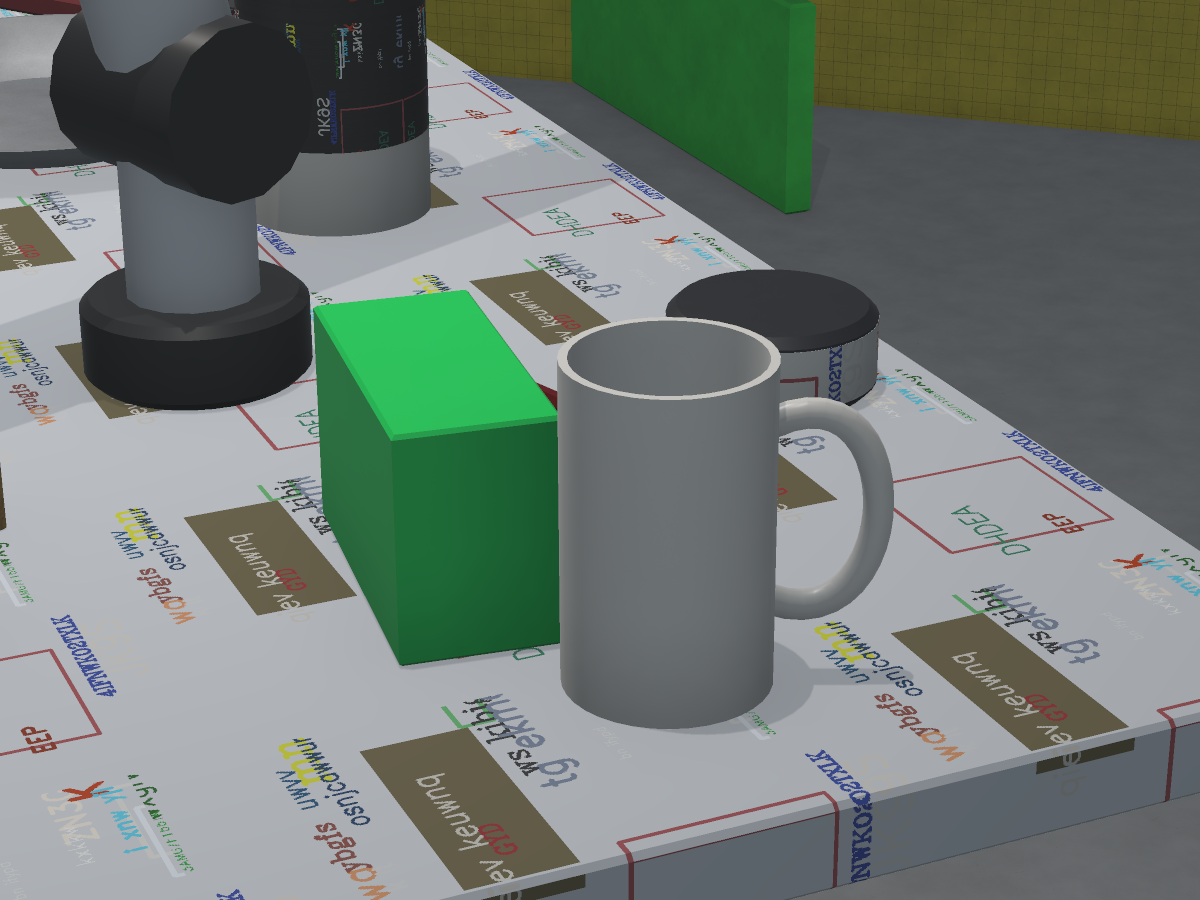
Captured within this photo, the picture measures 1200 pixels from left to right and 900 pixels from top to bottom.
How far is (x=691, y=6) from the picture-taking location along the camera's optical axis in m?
3.586

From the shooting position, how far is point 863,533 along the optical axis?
0.871 m

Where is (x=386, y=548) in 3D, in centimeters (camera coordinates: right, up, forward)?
(-6.9, -3.2, 89.7)

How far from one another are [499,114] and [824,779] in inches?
27.52

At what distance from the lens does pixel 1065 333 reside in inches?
121.02

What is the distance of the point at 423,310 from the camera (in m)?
0.969

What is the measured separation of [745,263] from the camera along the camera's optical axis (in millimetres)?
1252

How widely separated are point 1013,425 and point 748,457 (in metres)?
2.037

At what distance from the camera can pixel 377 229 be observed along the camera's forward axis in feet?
4.240

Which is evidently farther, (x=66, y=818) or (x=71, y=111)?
(x=71, y=111)

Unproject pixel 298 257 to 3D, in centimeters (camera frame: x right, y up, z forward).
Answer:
(-13.7, 8.7, 126.2)

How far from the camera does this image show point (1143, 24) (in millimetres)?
3688

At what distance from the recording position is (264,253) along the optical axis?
4.157 feet

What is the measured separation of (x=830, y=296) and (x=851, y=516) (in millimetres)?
138

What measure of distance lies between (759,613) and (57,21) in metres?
0.828

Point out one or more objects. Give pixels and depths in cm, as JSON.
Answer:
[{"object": "block", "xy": [439, 475], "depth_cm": 87.7}]

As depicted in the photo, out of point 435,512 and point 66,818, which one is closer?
point 66,818

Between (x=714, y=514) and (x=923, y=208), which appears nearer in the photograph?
(x=714, y=514)
